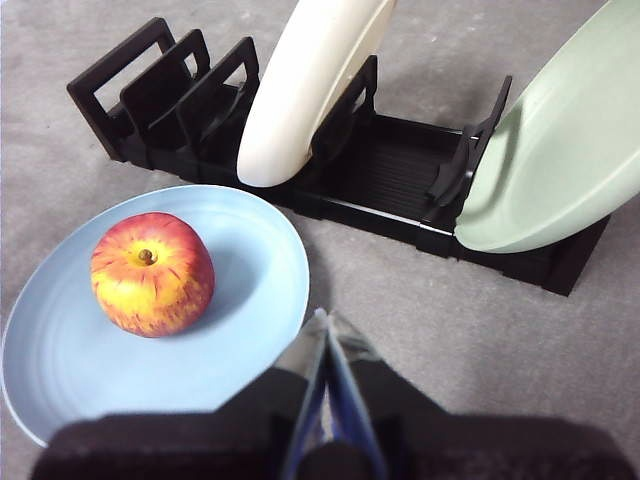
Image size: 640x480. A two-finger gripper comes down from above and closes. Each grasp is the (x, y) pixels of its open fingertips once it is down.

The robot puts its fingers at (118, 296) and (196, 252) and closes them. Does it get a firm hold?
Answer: No

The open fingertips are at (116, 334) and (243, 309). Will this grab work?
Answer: No

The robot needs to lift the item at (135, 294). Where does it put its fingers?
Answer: [[92, 323], [219, 238]]

